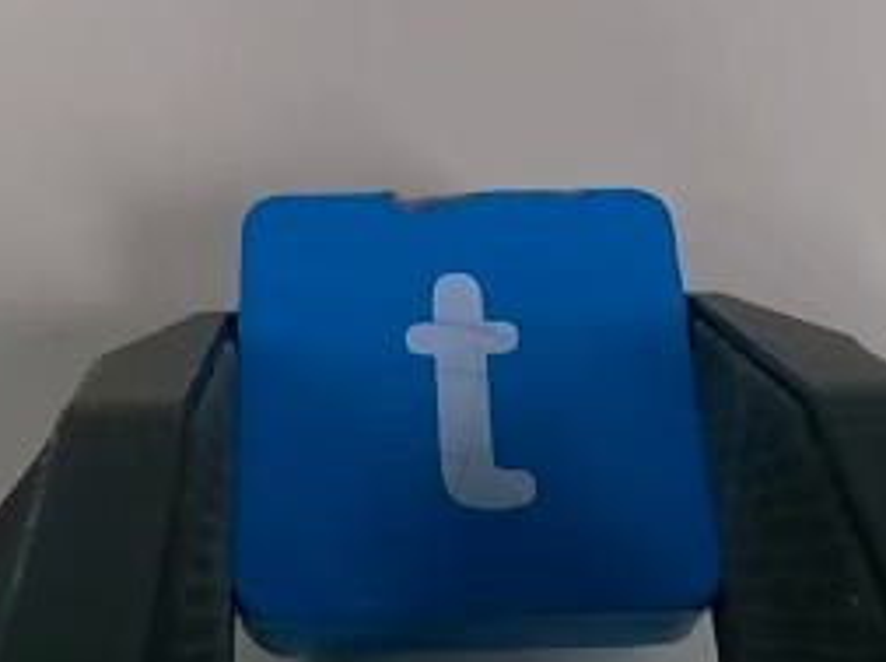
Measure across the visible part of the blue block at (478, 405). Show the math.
Physical size ≈ 3.2 cm
Edge pixels: (478, 197), (478, 646)
Size in pixels = 646 − 197 = 449 px
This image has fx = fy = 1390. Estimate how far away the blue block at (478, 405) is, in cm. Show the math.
Depth = focal length × physical size ÷ size in pixels = 1390 × 3.2 ÷ 449 = 9.9 cm
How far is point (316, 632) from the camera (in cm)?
8.6
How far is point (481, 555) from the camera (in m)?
0.086
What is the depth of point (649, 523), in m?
0.088
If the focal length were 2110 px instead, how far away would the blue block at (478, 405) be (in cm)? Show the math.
Depth = focal length × physical size ÷ size in pixels = 2110 × 3.2 ÷ 449 = 15.0 cm
